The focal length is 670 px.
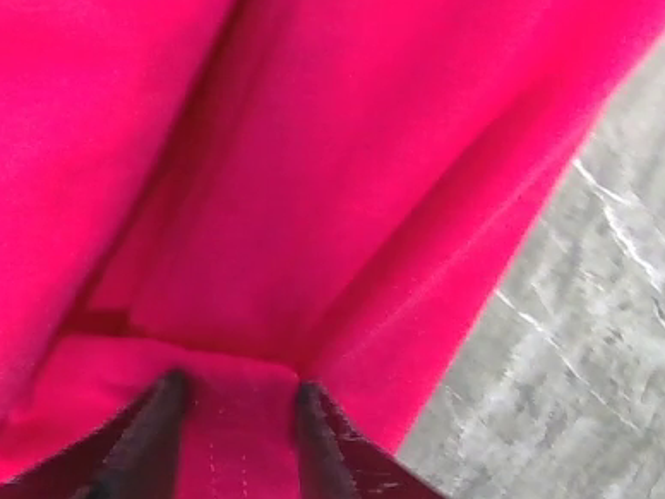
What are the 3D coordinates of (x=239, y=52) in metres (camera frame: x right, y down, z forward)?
(-0.018, -0.037, 0.128)

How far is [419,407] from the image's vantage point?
0.161 m

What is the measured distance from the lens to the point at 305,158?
135mm

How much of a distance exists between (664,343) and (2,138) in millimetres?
161

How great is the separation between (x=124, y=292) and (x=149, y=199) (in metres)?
0.020

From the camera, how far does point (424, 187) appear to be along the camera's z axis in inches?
5.65

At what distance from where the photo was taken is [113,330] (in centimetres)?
13.8

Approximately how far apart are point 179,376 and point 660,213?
0.118 m

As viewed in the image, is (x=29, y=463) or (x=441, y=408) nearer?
(x=29, y=463)

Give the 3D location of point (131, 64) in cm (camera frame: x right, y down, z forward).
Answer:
(-3.4, -3.1, 11.3)

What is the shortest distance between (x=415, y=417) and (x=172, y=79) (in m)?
0.096

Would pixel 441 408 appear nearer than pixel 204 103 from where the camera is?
No

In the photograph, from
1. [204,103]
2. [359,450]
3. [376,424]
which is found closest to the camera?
[359,450]

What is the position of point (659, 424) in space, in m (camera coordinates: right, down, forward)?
(0.087, 0.047, 0.184)

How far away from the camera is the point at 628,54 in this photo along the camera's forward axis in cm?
14.6

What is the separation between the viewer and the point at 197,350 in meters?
0.141

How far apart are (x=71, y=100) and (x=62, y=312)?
41 mm

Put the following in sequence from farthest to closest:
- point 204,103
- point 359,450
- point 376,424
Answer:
1. point 376,424
2. point 204,103
3. point 359,450

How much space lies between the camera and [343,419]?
0.114 m

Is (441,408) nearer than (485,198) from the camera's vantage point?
No

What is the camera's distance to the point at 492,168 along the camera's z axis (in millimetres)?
144

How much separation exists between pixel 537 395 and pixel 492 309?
0.028m

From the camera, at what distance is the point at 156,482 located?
9.3 centimetres
